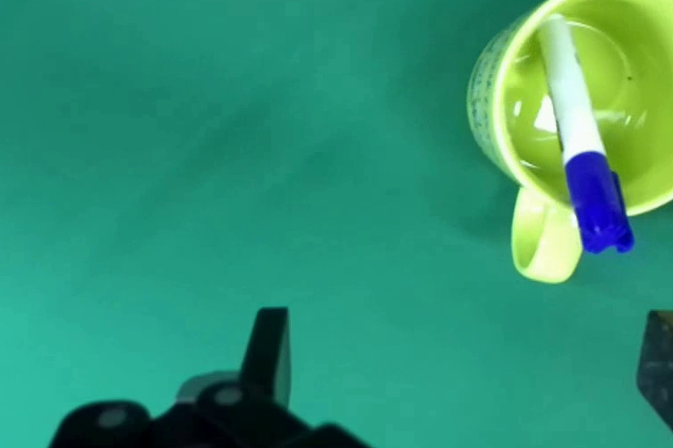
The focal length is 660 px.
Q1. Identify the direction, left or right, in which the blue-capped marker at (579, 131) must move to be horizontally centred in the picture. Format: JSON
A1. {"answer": "left"}

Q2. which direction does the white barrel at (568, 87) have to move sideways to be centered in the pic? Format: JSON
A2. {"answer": "left"}

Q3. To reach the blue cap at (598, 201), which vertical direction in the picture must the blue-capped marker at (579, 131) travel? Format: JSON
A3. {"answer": "down"}

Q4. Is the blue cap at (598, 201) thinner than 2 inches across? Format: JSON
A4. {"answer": true}

